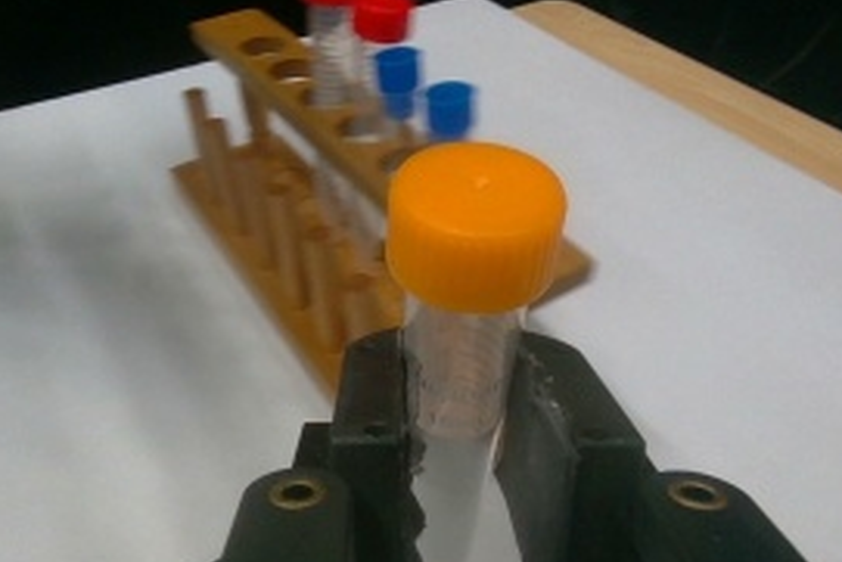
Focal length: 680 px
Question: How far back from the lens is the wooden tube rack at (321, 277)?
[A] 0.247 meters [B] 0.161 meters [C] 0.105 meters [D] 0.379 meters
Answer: [A]

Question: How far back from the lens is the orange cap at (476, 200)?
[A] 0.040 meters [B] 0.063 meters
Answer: [B]

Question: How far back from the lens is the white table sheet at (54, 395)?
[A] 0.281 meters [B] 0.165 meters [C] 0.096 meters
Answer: [A]

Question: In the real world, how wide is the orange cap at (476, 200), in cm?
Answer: 1.6 centimeters

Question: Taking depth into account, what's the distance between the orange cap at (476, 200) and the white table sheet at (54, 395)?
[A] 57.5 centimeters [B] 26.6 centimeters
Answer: [B]

